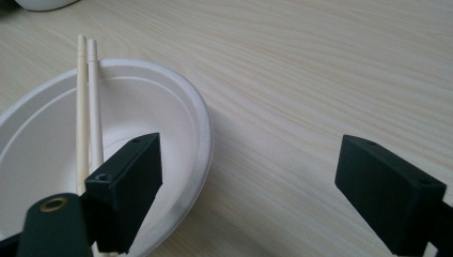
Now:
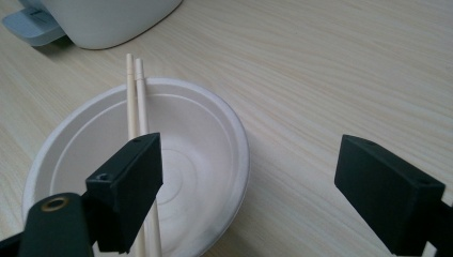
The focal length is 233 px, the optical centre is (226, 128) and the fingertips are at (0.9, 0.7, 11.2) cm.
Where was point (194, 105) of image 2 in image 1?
[156, 86]
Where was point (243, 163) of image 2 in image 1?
[204, 143]
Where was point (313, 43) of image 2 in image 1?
[288, 17]
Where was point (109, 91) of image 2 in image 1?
[58, 77]
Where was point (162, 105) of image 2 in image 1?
[121, 89]
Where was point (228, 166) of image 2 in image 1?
[190, 147]
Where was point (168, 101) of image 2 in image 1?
[127, 84]
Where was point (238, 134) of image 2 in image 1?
[199, 112]
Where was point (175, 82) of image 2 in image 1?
[134, 63]
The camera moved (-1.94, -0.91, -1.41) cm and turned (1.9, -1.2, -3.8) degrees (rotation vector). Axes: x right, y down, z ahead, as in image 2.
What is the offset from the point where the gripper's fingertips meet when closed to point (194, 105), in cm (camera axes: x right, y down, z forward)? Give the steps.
In image 1: (156, 86)
Lens distortion: small
With the camera's turn undone = (156, 86) rotated by (-1.9, 1.2, 3.8) degrees = (164, 90)
Shift in x = 164 - 194 = -30 px
Pixels from centre = 164 - 226 = -62 px
Depth = (focal length × move right - pixels from centre × move ahead) / shift = (233 × (-1.94) - (-62) × (-1.41)) / (-30) = (-452.02 - 87.42) / (-30) = -539.44 / (-30) = 18.0 cm
Right of the camera = (x - centre x) × depth / focal length = (194 - 226) × 18.0 / 233 = -2.5 cm
Down from the camera = (y - centre y) × depth / focal length = (105 - 128) × 18.0 / 233 = -1.8 cm
Offset = (right, down, depth) - fingertips = (-2.5, -1.8, 18.0) - (0.9, 0.7, 11.2) = (-3.4, -2.5, 6.8) cm
Between the fingers? no
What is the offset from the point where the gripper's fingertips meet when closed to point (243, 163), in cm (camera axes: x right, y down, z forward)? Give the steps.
In image 1: (204, 143)
Lens distortion: small
With the camera's turn undone = (204, 143) rotated by (-1.9, 1.2, 3.8) degrees = (208, 149)
Shift in x = 208 - 243 = -35 px
Pixels from centre = 208 - 226 = -18 px
Depth = (focal length × move right - pixels from centre × move ahead) / shift = (233 × (-1.94) - (-18) × (-1.41)) / (-35) = (-452.02 - 25.38) / (-35) = -477.4 / (-35) = 13.6 cm
Right of the camera = (x - centre x) × depth / focal length = (243 - 226) × 13.6 / 233 = 1.0 cm
Down from the camera = (y - centre y) × depth / focal length = (163 - 128) × 13.6 / 233 = 2.0 cm
Offset = (right, down, depth) - fingertips = (1.0, 2.0, 13.6) - (0.9, 0.7, 11.2) = (0.1, 1.3, 2.4) cm
Between the fingers? no
